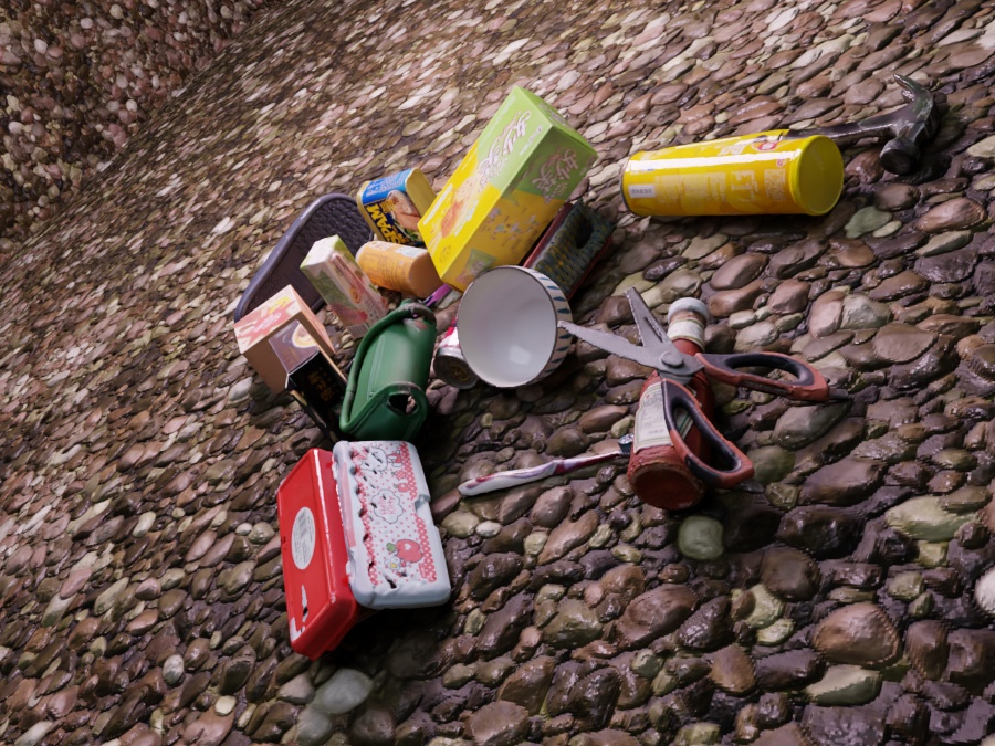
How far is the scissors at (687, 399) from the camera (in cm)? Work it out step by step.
Edge pixels: (635, 489), (841, 395)
Real size across the line of sight ≈ 17.0 cm
Apparent size = √((841 − 635)² + (489 − 395)²) = 226 px
Focal length ≈ 1010 px
Distance from the camera = focal length × real size ÷ apparent size = 1010 × 17.0 ÷ 226 = 76.0 cm
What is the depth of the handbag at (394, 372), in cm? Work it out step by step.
Edge pixels: (403, 303), (388, 440)
Real size across the line of sight ≈ 13.7 cm
Apparent size = √((403 − 388)² + (440 − 303)²) = 138 px
Distance from the camera = focal length × real size ÷ apparent size = 1010 × 13.7 ÷ 138 = 100.3 cm
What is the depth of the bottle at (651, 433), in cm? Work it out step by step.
Edge pixels: (688, 297), (663, 510)
Real size across the line of sight ≈ 17.1 cm
Apparent size = √((688 − 663)² + (510 − 297)²) = 214 px
Distance from the camera = focal length × real size ÷ apparent size = 1010 × 17.1 ÷ 214 = 80.7 cm
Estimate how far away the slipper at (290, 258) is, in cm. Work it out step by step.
Edge pixels: (331, 193), (238, 320)
Real size across the line of sight ≈ 21.8 cm
Apparent size = √((331 − 238)² + (320 − 193)²) = 157 px
Distance from the camera = focal length × real size ÷ apparent size = 1010 × 21.8 ÷ 157 = 140.2 cm
